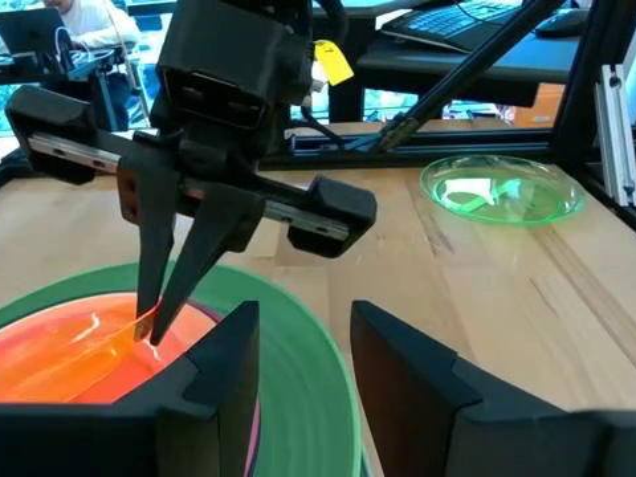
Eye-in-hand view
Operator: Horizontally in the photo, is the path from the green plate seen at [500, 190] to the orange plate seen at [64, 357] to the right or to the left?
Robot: Left
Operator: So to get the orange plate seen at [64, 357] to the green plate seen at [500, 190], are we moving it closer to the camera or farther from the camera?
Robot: Farther
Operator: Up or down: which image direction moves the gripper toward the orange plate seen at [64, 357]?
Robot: Down
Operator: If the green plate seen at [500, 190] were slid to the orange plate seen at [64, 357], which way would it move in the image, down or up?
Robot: Down
